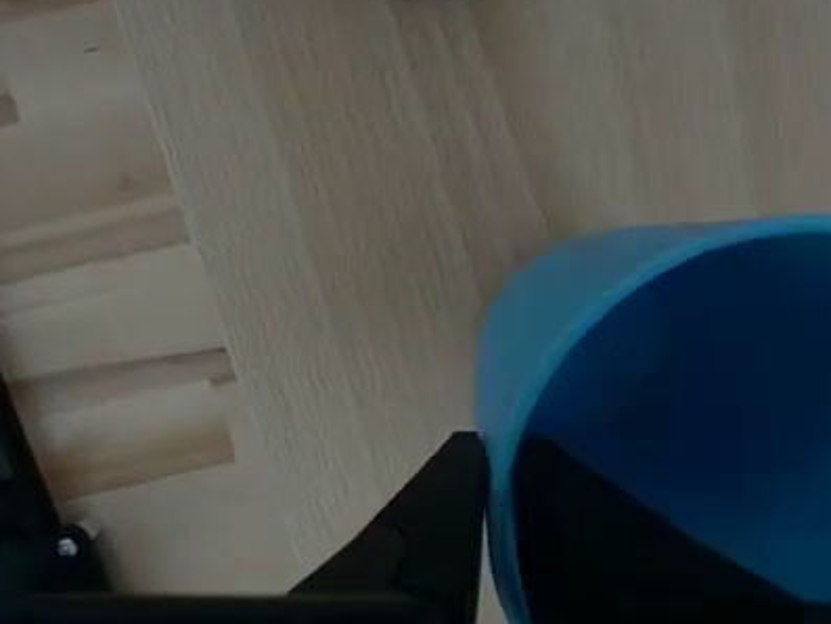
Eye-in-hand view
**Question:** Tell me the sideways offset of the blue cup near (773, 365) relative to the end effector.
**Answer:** 5.8 centimeters to the right

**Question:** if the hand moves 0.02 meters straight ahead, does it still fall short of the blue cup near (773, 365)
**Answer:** yes

